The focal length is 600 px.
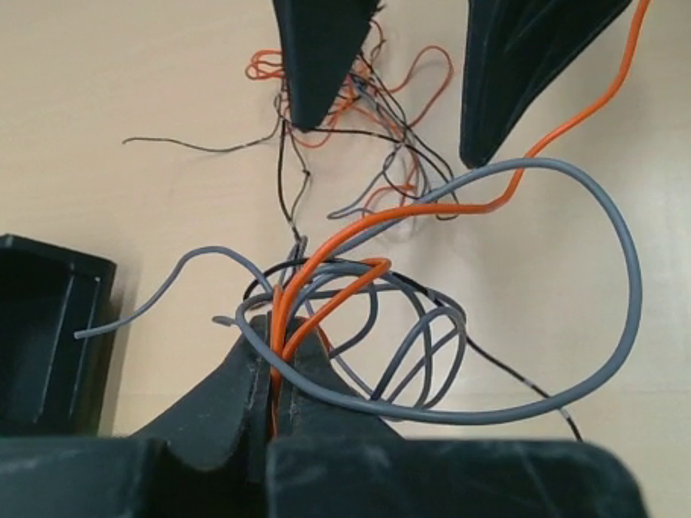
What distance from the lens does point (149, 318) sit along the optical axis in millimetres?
391

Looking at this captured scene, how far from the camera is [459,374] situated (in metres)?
0.315

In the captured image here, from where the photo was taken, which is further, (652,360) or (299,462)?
(652,360)

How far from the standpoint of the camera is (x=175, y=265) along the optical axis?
1.311 feet

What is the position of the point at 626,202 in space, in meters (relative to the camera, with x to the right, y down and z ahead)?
(0.149, -0.030, 0.325)

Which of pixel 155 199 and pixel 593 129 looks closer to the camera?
pixel 593 129

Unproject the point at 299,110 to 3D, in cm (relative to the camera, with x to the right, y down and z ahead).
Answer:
(-2.0, -6.5, 26.1)

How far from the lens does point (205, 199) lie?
1.367 ft

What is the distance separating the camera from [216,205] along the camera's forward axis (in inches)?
16.19

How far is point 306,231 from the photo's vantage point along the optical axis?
380 mm

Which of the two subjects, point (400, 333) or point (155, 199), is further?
point (155, 199)

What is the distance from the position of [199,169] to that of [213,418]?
36.9 centimetres

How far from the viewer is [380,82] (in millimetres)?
409

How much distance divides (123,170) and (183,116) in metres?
0.063

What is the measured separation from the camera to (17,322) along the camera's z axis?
42.3 centimetres

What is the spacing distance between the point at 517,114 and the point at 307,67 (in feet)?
0.316

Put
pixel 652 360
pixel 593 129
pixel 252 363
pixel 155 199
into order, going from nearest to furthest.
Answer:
1. pixel 252 363
2. pixel 652 360
3. pixel 593 129
4. pixel 155 199

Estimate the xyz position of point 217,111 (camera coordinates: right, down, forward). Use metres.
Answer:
(-0.097, -0.112, 0.448)

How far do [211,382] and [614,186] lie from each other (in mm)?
292

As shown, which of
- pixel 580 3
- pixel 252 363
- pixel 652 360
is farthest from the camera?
pixel 652 360

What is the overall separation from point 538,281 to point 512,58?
0.159m

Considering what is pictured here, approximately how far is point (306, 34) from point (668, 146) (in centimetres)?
21.0

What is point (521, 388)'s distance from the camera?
303 mm
